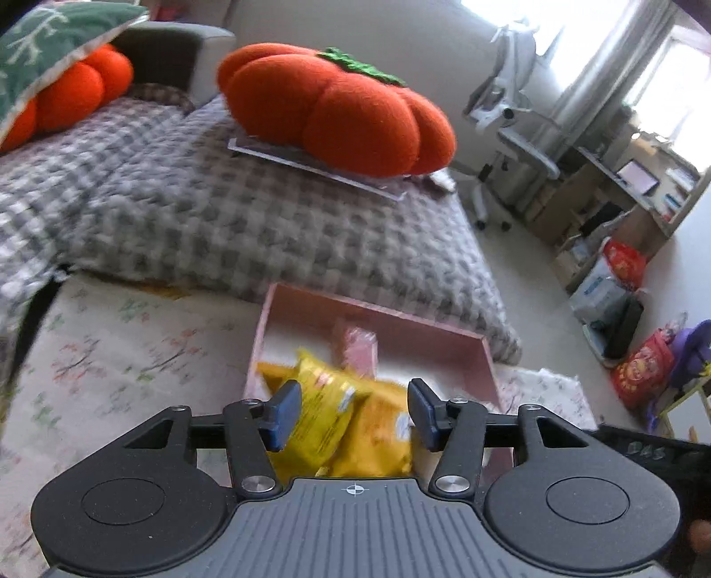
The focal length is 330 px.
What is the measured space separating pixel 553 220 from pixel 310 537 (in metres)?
2.46

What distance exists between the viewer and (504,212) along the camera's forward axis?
70.02 inches

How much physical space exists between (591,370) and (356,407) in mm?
1506

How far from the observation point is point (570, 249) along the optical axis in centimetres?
168.4

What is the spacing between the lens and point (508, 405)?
0.39 metres

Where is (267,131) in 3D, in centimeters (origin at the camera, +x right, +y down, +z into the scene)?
(-10.7, -21.0, 34.8)

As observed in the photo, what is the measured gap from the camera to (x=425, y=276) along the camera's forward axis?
37.8 centimetres

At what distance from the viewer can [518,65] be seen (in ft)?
3.46

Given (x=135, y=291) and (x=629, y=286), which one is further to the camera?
(x=629, y=286)

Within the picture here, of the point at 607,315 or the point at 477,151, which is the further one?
the point at 477,151

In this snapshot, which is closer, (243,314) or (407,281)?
(243,314)

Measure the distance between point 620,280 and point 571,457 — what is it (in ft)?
5.77

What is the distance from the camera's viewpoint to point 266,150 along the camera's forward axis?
37.0cm

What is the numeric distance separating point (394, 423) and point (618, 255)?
1.69 meters

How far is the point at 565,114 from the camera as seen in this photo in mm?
1556

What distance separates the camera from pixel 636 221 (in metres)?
1.26

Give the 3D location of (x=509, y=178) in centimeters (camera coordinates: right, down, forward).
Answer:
(104.6, -87.9, 198.1)

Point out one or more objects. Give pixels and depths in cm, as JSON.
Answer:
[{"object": "yellow snack pack", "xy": [326, 411], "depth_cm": 21.7}, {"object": "pink box", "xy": [484, 355], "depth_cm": 36.3}]
